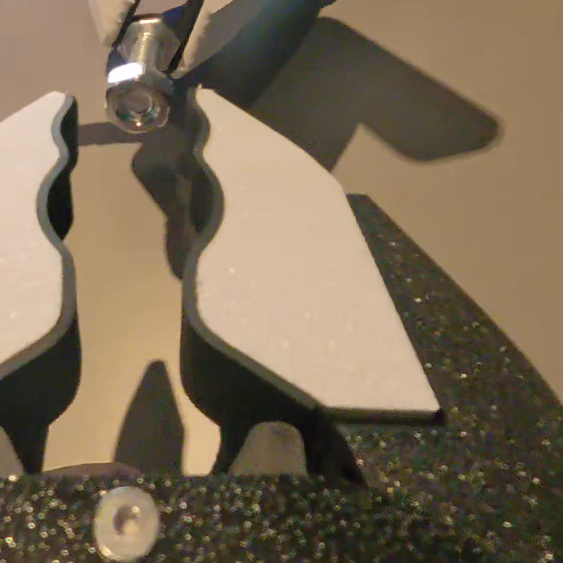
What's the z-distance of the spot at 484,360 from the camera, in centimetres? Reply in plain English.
Somewhere near 8.0 cm.
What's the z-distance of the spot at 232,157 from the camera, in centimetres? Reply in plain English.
Somewhere near 10.1 cm.
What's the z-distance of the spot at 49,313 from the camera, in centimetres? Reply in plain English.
Somewhere near 7.0 cm.
